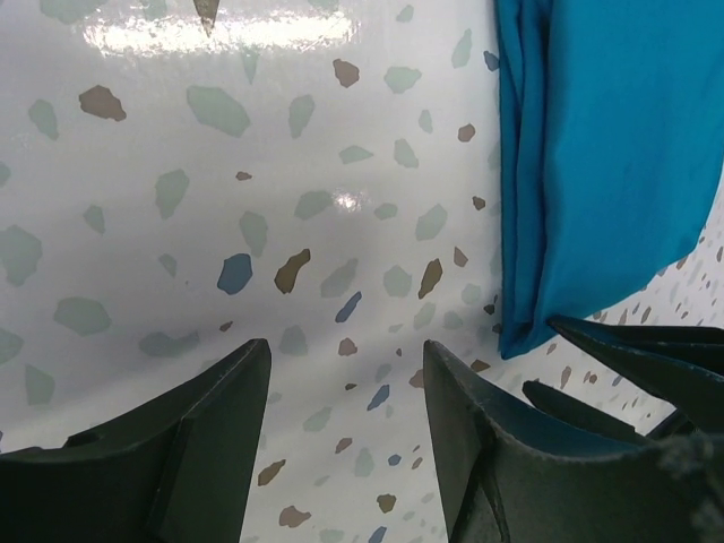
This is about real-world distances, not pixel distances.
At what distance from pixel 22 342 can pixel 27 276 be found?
21mm

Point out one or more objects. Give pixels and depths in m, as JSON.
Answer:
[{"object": "teal shirt", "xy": [612, 147], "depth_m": 0.217}]

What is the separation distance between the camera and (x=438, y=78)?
0.179 m

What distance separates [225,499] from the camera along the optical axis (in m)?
0.101

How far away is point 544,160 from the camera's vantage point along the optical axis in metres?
0.199

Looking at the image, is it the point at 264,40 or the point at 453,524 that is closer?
the point at 453,524

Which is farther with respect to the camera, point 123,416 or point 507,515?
point 123,416

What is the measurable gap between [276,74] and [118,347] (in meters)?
0.104

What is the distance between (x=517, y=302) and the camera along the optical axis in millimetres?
236

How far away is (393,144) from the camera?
0.177 meters

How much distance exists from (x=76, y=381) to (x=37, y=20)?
0.103m

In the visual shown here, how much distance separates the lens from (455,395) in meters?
0.098

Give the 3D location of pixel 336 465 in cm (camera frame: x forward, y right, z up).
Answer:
(22.3, -1.7, -9.6)

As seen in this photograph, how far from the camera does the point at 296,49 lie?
0.144 metres

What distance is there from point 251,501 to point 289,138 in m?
0.160

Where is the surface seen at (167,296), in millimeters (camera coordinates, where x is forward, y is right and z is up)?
(148, -68, -7)

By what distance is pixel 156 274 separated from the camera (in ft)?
0.472

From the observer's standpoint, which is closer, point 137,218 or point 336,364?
point 137,218
